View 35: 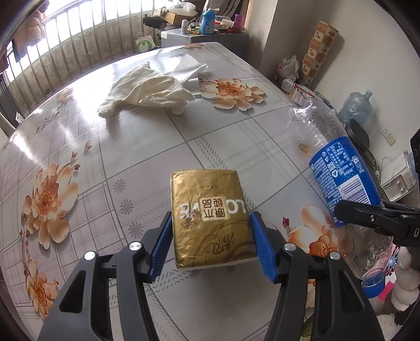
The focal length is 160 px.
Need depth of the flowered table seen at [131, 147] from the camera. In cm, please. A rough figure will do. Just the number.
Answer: 17
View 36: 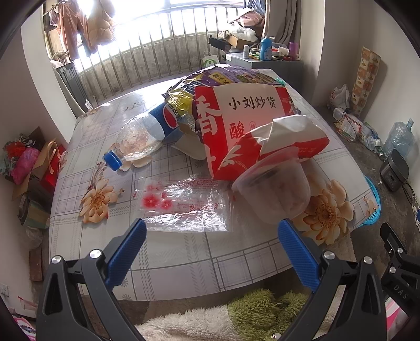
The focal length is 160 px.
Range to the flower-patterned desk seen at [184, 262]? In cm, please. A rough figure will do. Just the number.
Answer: 16
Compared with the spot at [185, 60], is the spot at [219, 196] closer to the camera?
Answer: Yes.
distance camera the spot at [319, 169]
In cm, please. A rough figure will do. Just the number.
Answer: 21
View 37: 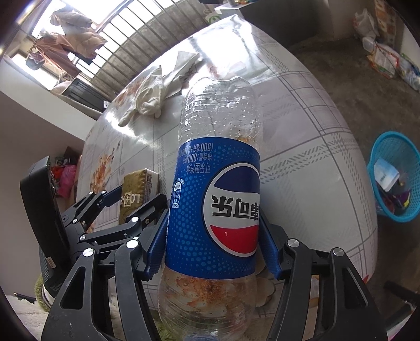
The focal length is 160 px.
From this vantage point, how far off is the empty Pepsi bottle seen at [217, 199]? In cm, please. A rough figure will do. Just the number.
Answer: 8
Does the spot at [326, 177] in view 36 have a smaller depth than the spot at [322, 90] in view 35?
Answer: Yes.
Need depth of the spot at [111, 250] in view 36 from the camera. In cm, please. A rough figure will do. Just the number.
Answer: 7
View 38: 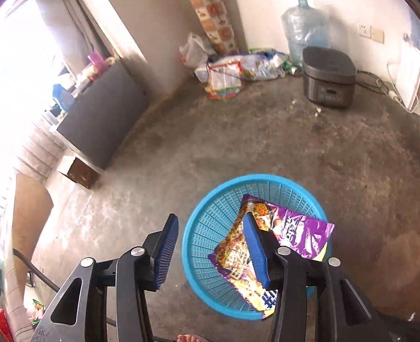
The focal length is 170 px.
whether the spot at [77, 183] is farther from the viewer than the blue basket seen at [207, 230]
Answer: Yes.
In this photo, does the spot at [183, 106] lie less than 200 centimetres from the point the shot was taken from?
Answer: Yes.
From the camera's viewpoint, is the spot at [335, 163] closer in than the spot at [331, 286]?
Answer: No.
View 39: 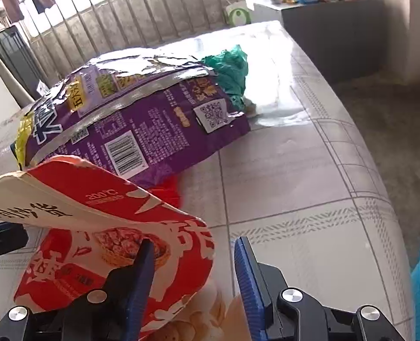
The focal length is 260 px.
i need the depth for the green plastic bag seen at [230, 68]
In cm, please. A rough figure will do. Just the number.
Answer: 26
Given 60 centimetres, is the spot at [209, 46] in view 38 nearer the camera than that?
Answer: No.
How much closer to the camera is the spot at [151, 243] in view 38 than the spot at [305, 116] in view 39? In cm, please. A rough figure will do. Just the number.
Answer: 18
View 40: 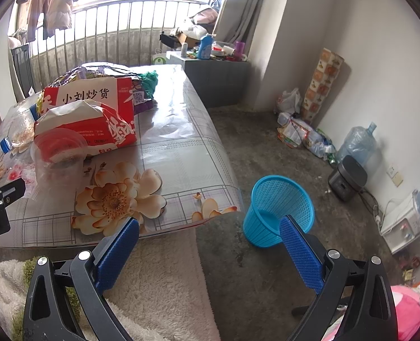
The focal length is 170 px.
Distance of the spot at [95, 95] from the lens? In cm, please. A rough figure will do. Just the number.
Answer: 21
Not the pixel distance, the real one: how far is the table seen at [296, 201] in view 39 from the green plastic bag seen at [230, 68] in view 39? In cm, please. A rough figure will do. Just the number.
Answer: 16
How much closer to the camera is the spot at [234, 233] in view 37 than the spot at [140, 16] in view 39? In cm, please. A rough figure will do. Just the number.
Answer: 186
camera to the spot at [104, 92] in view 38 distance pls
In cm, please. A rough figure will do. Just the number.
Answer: 80
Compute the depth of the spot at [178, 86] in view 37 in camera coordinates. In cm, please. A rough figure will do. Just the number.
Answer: 25
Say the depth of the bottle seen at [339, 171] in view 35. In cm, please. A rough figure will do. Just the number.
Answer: 12
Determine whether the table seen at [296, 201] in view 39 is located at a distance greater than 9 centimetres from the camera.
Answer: Yes.
